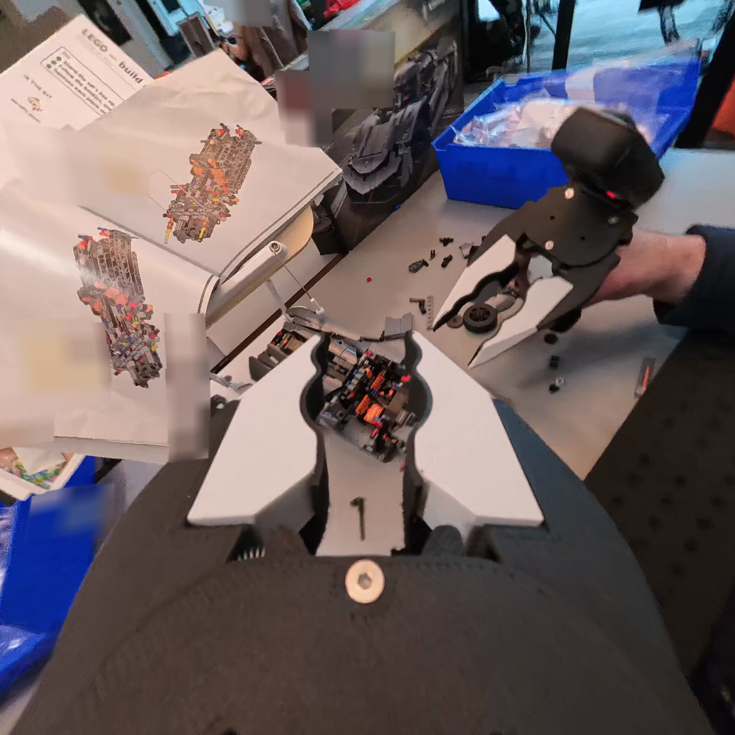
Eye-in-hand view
Need depth of the car located at column 366, row 401 from the camera. Answer in a sentence.
The picture puts the car located at column 366, row 401 at a depth of 14.6in.
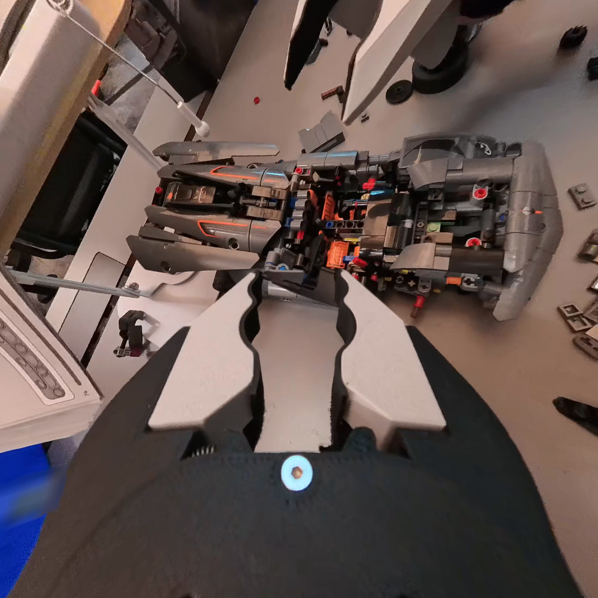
Need depth of the model car located at column 356, row 220 from the camera. Answer in a sentence.
The picture puts the model car located at column 356, row 220 at a depth of 7.4in.
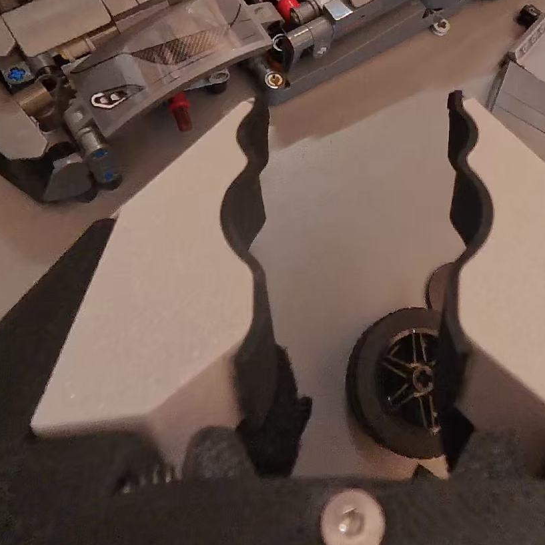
Need depth of the silver screw located at column 351, row 525 from the camera. Answer in a sentence.
The picture puts the silver screw located at column 351, row 525 at a depth of 2.3in.
